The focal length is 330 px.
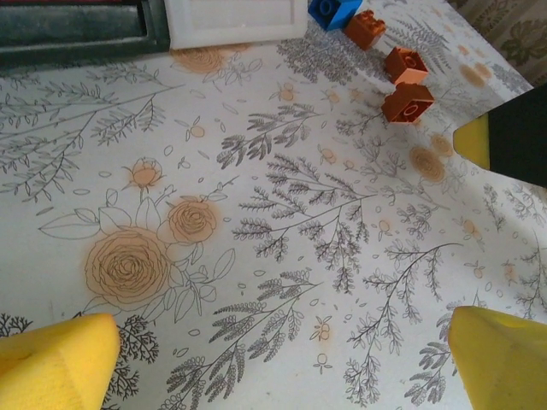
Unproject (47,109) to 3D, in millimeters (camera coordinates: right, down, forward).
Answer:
(-130, -55, 187)

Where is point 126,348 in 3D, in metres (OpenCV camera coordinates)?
(-0.068, 0.065, 0.150)

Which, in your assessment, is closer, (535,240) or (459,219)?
(459,219)

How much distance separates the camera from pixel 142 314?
158 mm

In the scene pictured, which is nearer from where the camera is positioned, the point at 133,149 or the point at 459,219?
the point at 133,149

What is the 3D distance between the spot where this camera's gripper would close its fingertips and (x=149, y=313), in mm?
93

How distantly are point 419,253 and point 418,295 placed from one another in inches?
1.30

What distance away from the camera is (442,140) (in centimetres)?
33.1

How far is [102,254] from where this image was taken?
0.536 ft

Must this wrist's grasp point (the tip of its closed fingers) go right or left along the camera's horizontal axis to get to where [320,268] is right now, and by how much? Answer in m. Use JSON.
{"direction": "right", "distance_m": 0.025}

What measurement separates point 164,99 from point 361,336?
0.197 m

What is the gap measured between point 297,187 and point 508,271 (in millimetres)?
197

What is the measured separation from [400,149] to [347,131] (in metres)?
0.055

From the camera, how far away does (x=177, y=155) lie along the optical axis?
0.206 metres

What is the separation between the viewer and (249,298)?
0.182 m

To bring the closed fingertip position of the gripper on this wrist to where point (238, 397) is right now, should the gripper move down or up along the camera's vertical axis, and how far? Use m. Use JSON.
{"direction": "down", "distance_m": 0.057}

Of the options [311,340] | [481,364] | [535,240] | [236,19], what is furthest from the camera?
[535,240]

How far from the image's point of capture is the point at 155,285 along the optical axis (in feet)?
0.546

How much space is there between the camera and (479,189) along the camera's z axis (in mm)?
315

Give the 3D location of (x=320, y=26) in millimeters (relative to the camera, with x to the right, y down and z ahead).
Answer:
(46, -185, 343)

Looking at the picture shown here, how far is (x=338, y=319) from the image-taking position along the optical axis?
0.196m

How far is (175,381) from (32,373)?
9.9 centimetres

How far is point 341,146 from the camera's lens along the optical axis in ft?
0.882

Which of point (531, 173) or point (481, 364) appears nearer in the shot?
point (481, 364)

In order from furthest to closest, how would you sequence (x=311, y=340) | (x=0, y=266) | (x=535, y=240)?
1. (x=535, y=240)
2. (x=311, y=340)
3. (x=0, y=266)

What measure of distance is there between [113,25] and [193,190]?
0.338 ft

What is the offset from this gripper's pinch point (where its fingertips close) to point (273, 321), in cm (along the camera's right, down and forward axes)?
(-0.4, 2.9, 8.7)
